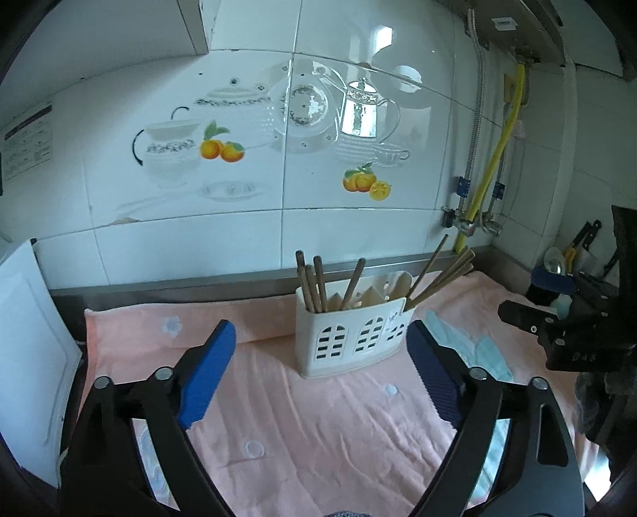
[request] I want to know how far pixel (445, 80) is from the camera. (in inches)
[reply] 13.9in
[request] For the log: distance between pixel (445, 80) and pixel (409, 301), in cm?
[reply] 44.7cm
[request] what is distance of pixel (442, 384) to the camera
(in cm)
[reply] 7.5cm
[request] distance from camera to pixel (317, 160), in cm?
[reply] 36.1cm
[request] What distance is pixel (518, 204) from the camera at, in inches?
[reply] 21.1in
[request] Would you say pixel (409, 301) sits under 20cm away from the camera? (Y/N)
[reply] N
